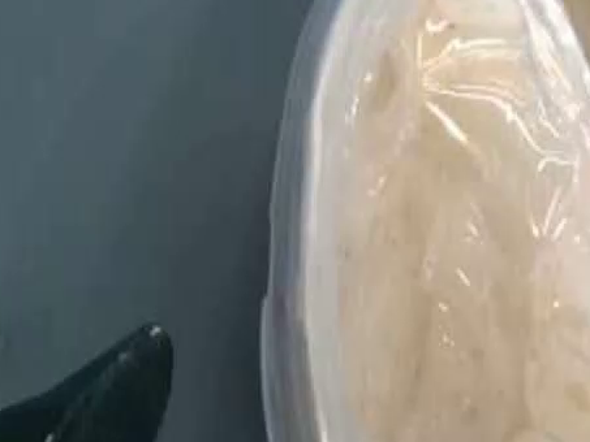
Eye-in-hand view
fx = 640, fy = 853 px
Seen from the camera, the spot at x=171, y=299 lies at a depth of 18.8 centimetres.
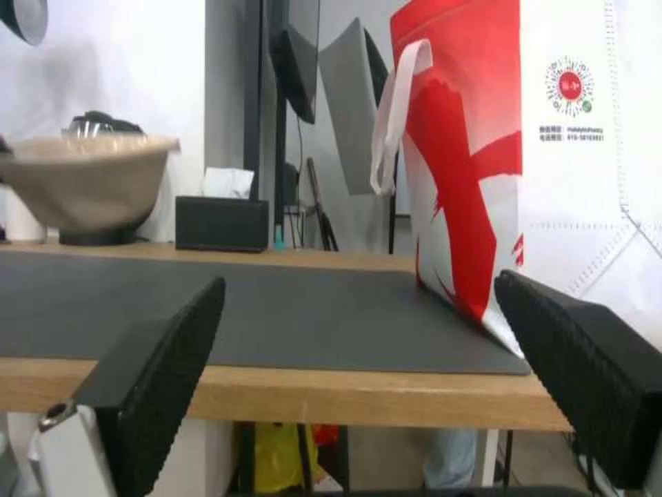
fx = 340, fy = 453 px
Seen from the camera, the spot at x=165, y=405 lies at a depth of 8.3 centimetres.
